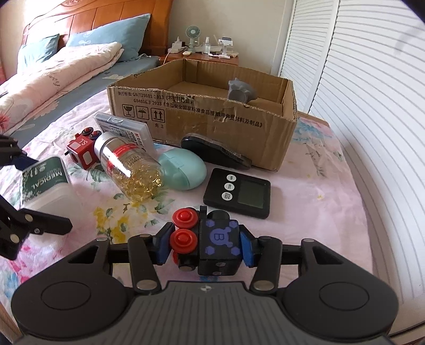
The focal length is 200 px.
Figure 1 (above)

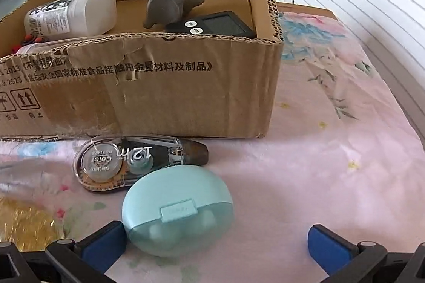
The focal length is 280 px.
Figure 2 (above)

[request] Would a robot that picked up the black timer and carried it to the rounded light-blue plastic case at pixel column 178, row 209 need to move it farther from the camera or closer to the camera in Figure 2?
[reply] Closer
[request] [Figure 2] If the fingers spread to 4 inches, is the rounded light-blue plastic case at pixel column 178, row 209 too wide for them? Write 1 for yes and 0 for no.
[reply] 0
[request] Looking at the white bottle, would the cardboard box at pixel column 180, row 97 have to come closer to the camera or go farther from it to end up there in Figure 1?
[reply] Farther
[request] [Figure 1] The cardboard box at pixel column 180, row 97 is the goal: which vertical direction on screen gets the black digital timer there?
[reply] Up
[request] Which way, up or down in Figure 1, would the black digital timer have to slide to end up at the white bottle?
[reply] Up
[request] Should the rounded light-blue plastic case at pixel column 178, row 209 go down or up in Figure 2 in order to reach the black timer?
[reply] Up
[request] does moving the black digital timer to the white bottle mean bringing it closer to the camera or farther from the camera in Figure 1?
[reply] Farther
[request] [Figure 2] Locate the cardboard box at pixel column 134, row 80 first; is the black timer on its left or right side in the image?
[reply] Right
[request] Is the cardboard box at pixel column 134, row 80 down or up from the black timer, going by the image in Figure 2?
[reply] Down
